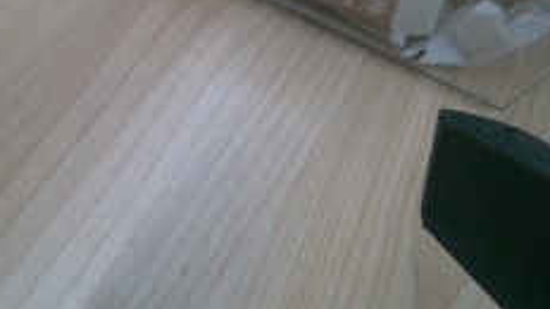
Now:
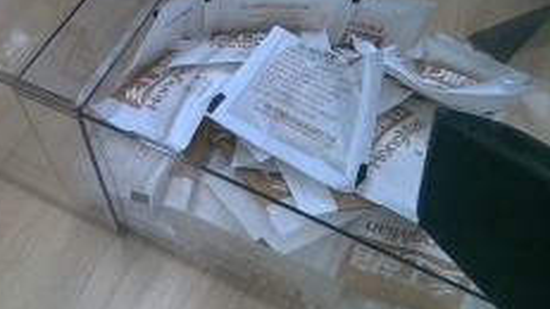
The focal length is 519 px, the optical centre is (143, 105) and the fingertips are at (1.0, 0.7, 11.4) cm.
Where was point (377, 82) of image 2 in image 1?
out of view
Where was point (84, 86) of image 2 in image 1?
out of view
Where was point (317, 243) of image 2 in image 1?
out of view
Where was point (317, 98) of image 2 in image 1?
out of view
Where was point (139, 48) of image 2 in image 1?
out of view
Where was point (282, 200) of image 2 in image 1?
out of view
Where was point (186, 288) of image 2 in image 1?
[245, 33]
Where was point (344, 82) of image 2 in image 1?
out of view
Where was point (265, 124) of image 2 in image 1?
out of view
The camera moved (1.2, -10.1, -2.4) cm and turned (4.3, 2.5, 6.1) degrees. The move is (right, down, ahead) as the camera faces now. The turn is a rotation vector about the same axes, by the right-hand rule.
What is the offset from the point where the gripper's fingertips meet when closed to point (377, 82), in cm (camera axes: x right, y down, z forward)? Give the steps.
In image 1: out of view, so can't triangulate
Depth ≈ 17.8 cm
Right of the camera = (x - centre x) · depth / focal length = (377 - 143) · 17.8 / 519 = 8.0 cm
Down from the camera = (y - centre y) · depth / focal length = (82 - 105) · 17.8 / 519 = -0.8 cm
From the fingertips = (right, down, depth) - fingertips = (8.0, -0.8, 17.8) - (1.0, 0.7, 11.4) = (7.0, -1.5, 6.4) cm
Between the fingers? no
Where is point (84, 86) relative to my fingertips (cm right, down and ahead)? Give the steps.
In image 1: out of view, so can't triangulate
Depth ≈ 16.6 cm
Right of the camera = (x - centre x) · depth / focal length = (84 - 143) · 16.6 / 519 = -1.9 cm
Down from the camera = (y - centre y) · depth / focal length = (86 - 105) · 16.6 / 519 = -0.6 cm
From the fingertips = (right, down, depth) - fingertips = (-1.9, -0.6, 16.6) - (1.0, 0.7, 11.4) = (-2.9, -1.3, 5.2) cm
Between the fingers? no
